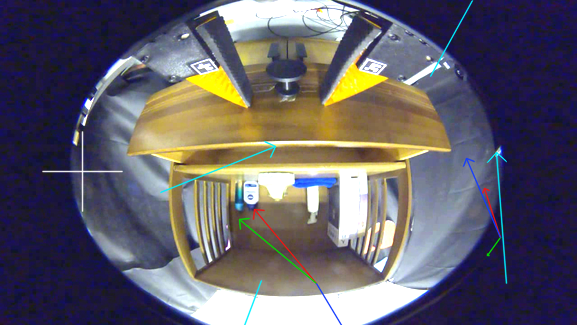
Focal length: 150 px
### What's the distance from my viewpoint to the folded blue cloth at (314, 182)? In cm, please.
about 49.5 cm

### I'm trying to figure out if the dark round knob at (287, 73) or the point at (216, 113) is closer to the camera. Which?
the dark round knob at (287, 73)

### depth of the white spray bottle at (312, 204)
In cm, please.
about 57.0 cm

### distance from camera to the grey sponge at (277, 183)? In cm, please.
about 29.3 cm

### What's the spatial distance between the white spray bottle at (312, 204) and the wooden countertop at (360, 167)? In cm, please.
about 36.3 cm

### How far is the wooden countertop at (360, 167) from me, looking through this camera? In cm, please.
about 26.2 cm

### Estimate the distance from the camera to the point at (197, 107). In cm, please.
about 15.4 cm

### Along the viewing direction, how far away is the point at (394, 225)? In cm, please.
about 77.0 cm

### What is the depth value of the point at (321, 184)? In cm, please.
about 49.7 cm

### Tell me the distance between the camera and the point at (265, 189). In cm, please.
about 64.3 cm

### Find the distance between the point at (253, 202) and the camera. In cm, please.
about 57.1 cm

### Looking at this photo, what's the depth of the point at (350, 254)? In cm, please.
about 43.7 cm

